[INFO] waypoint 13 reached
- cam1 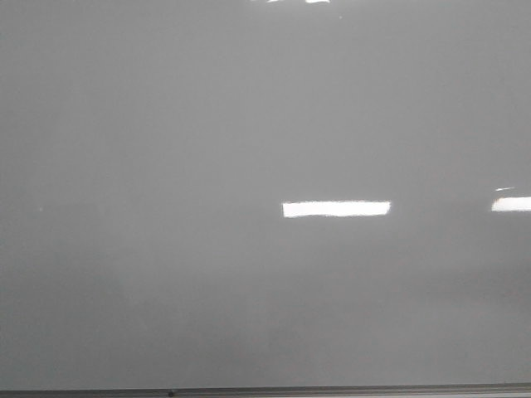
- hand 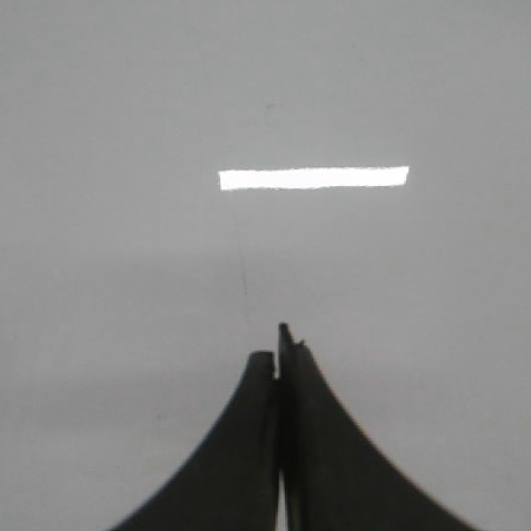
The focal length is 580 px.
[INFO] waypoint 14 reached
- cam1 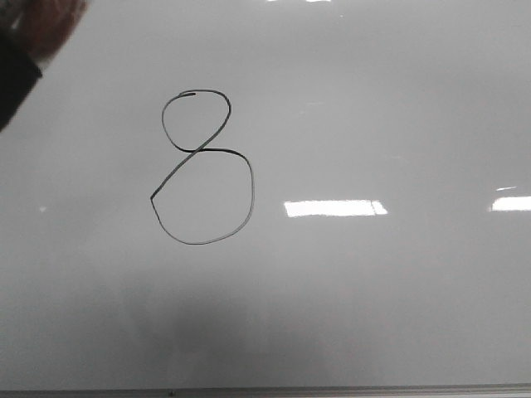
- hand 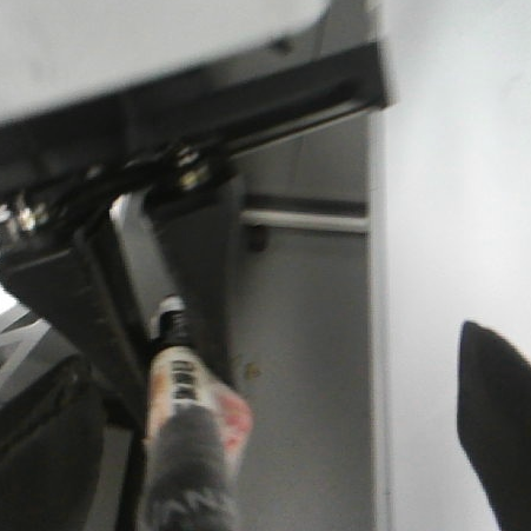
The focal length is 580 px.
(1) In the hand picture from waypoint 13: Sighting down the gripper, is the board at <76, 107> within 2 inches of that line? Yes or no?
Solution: No
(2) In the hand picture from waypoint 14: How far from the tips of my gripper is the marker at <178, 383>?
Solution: 1.7 inches, roughly.
